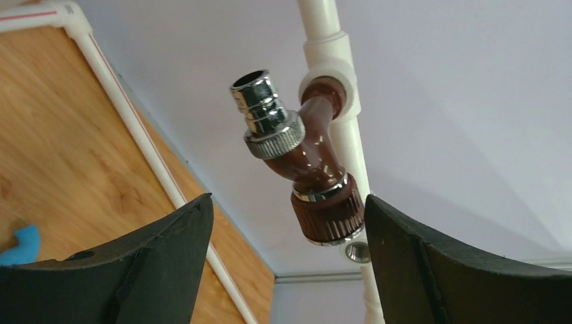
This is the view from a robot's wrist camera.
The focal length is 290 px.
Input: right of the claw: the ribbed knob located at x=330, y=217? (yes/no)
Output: yes
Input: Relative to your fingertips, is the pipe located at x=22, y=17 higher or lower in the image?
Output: higher
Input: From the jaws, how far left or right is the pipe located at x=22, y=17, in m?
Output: left 0.330 m
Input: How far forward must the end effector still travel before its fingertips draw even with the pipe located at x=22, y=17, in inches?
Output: 11.1 in
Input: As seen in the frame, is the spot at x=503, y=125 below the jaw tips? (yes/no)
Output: no
